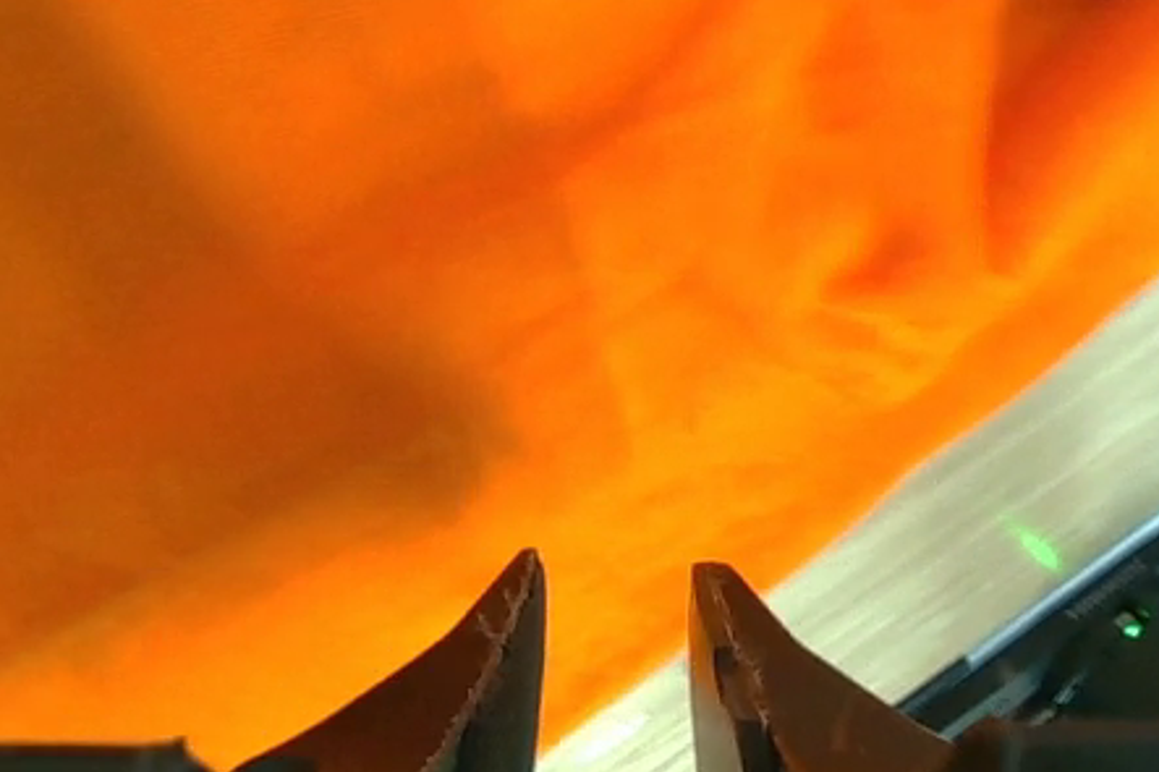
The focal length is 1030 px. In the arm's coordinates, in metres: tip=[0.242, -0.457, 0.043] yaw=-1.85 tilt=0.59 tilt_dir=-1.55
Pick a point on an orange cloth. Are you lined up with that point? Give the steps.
Orange cloth: pixel (333, 213)
Spot straight below the gripper: (548, 486)
Offset right in the picture ≈ -0.026 m
Offset up in the picture ≈ 0.057 m
Picture right, in the arm's axes = (cos(yaw), sin(yaw)) = (cos(-1.85), sin(-1.85)) = (-0.276, -0.961)
Picture up, in the arm's axes = (-sin(yaw), cos(yaw)) = (0.961, -0.276)
Move = offset right × picture right + offset up × picture up = -0.026 × (-0.276, -0.961) + 0.057 × (0.961, -0.276) = (0.062, 0.009) m
Target = tip + move = (0.242, -0.457) + (0.062, 0.009) = (0.304, -0.448) m
Length of the move = √(0.062² + 0.009²) = 0.063 m
Lined up (within 0.02 m)? 0.063 ≥ 0.02, so no
